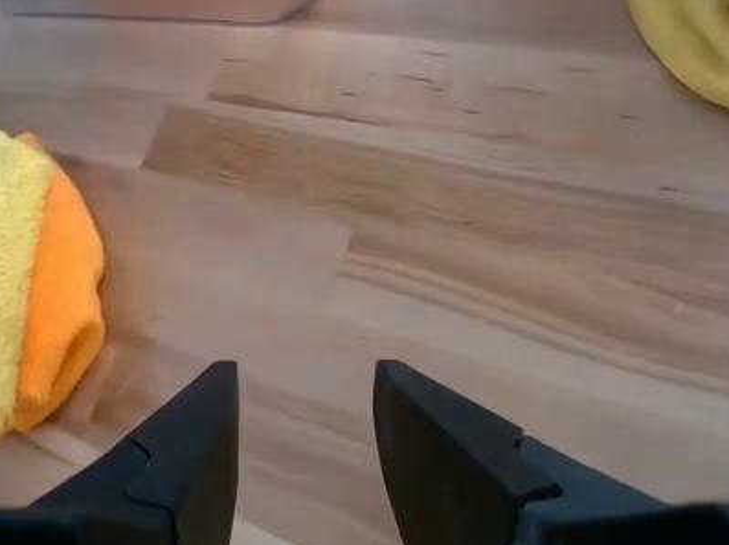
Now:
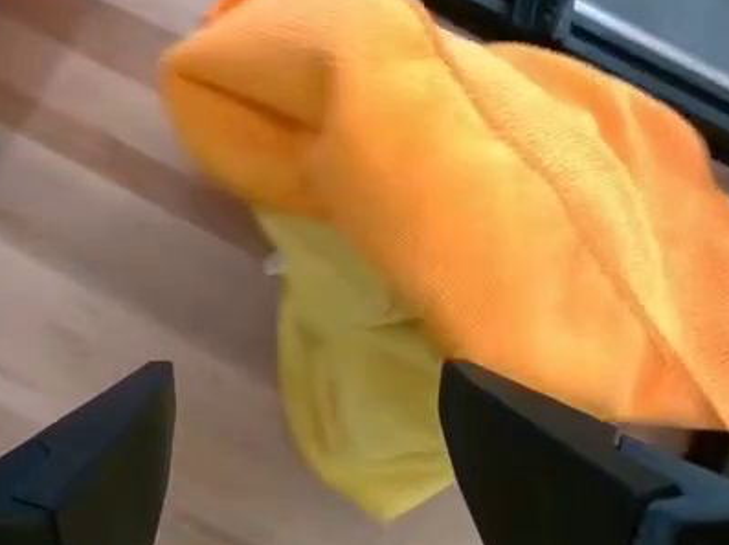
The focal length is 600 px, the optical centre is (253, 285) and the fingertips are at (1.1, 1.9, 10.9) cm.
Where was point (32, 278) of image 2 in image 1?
[376, 48]
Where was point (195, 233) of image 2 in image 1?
out of view
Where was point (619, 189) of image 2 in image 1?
out of view
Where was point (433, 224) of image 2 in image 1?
out of view
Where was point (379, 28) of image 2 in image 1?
out of view
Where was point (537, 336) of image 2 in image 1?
out of view
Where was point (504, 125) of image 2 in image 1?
out of view
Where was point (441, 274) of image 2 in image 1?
out of view
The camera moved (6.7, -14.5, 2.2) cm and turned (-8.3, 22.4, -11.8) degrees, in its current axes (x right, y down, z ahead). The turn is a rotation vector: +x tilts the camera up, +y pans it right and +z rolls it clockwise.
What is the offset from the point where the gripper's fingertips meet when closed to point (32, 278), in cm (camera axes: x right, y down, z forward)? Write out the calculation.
Match in image 1: (376, 48)
Lens distortion: small
With the camera's turn undone = (376, 48) rotated by (8.3, -22.4, 11.8) degrees = (198, -46)
Shift in y = -46 - 278 = -324 px
Pixels from centre = -46 - 285 = -331 px
Depth = (focal length * move down - pixels from centre * move ahead) / shift = (600 * (-14.5) - (-331) * 2.2) / (-324) = (-8700 - (-728.2)) / (-324) = -7971.8 / (-324) = 24.6 cm
Right of the camera = (x - centre x) * depth / focal length = (32 - 253) * 24.6 / 600 = -9.1 cm
Down from the camera = (y - centre y) * depth / focal length = (278 - 285) * 24.6 / 600 = -0.3 cm
Offset = (right, down, depth) - fingertips = (-9.1, -0.3, 24.6) - (1.1, 1.9, 10.9) = (-10.2, -2.2, 13.7) cm
Between the fingers? no
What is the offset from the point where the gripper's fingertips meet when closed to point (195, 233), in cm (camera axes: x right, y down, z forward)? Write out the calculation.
Match in image 1: out of view, so can't triangulate
Depth by eye: about 25.2 cm
Right of the camera = (x - centre x) * depth / focal length = (195 - 253) * 25.2 / 600 = -2.4 cm
Down from the camera = (y - centre y) * depth / focal length = (233 - 285) * 25.2 / 600 = -2.2 cm
Offset = (right, down, depth) - fingertips = (-2.4, -2.2, 25.2) - (1.1, 1.9, 10.9) = (-3.5, -4.1, 14.3) cm
Between the fingers? no
